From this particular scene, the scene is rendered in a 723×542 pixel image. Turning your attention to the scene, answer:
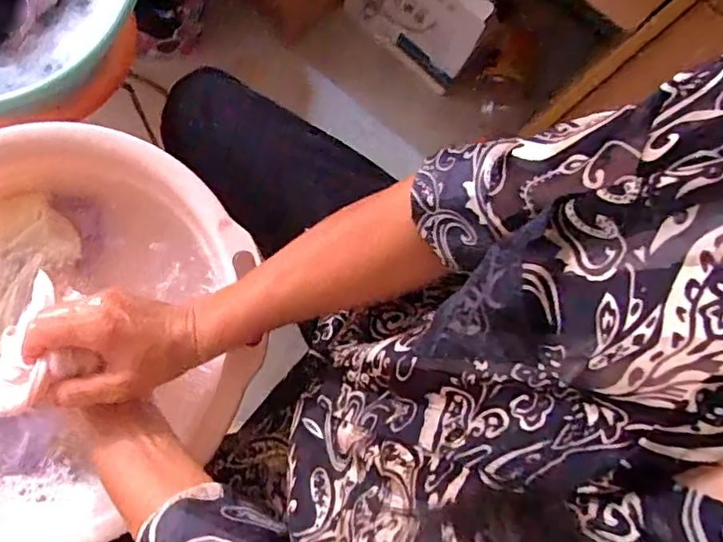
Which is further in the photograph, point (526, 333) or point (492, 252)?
point (492, 252)

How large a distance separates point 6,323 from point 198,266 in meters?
0.191

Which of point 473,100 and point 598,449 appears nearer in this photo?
point 598,449

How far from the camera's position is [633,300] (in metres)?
0.250

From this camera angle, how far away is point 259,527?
0.401 meters

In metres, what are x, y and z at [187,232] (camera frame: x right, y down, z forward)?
(-0.176, -0.039, 0.562)

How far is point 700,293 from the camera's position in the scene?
0.232 m

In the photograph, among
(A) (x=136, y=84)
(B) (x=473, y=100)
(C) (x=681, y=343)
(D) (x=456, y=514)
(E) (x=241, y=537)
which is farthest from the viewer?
(B) (x=473, y=100)

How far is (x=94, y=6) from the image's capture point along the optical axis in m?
0.584

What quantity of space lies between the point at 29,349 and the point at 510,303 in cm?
32.6

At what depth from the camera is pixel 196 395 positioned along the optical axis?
51.6 cm

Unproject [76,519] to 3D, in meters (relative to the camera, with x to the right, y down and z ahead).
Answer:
(-0.234, 0.201, 0.471)

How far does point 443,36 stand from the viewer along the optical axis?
3.730 ft

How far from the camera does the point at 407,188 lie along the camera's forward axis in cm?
42.2

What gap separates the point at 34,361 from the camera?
0.401 metres

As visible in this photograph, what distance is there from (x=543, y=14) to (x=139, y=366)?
102.9 centimetres

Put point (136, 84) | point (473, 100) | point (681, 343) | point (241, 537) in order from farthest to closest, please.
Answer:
1. point (473, 100)
2. point (136, 84)
3. point (241, 537)
4. point (681, 343)

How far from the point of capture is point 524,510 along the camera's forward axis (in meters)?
0.248

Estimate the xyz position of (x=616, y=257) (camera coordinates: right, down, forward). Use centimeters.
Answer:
(10.4, -0.7, 26.2)

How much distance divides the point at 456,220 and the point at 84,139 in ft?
1.155

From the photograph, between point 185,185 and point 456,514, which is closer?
point 456,514

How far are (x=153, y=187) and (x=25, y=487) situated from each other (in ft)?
0.966

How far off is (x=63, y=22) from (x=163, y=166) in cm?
23.2
